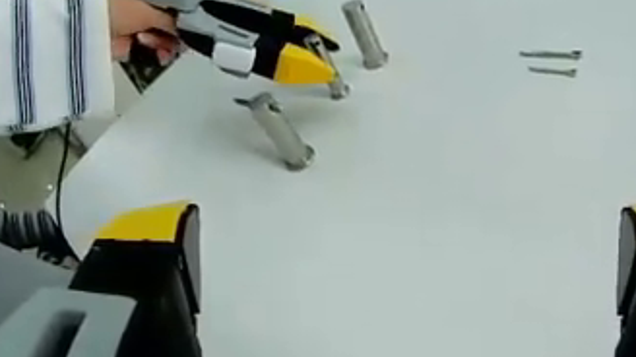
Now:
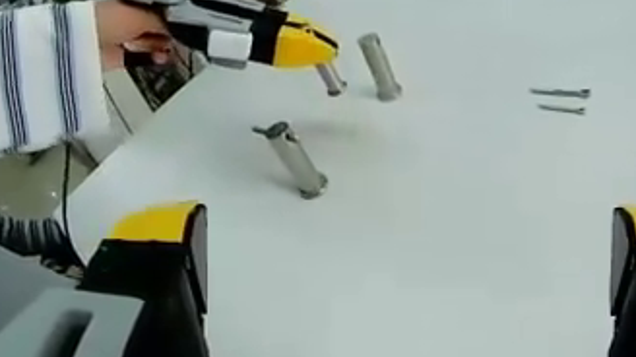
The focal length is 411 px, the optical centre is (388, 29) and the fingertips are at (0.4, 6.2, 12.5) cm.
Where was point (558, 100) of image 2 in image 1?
[548, 62]
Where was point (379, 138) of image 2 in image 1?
[366, 107]
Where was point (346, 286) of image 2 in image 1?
[335, 260]
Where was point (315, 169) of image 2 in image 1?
[300, 140]
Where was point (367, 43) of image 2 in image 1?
[351, 9]
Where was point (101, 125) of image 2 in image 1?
[106, 105]
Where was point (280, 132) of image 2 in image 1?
[263, 103]
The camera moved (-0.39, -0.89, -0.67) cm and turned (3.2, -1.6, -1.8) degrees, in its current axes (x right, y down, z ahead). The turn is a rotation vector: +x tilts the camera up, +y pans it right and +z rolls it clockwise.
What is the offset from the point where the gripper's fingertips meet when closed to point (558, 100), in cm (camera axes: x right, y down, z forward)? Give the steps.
Match in image 1: (548, 62)
Lens distortion: too large to triangulate
Depth ≈ 30.5 cm
Right of the camera ≈ 13.5 cm
Down from the camera ≈ 5.6 cm
From the fingertips = (right, down, depth) − fingertips = (13.5, 5.6, 30.5) − (0.4, 6.2, 12.5) = (13.1, -0.6, 18.0) cm
Between the fingers? no
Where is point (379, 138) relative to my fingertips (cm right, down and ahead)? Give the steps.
Match in image 1: (366, 107)
Lens distortion: small
Without the rotation = (366, 107) rotated by (-3.2, 1.6, 1.8) degrees = (374, 130)
Parallax in y = 130 − 138 = -8 px, too small to triangulate
Depth ≈ 34.1 cm
Right of the camera ≈ -0.8 cm
Down from the camera ≈ 9.3 cm
From the fingertips = (right, down, depth) − fingertips = (-0.8, 9.3, 34.1) − (0.4, 6.2, 12.5) = (-1.2, 3.1, 21.6) cm
Between the fingers? no
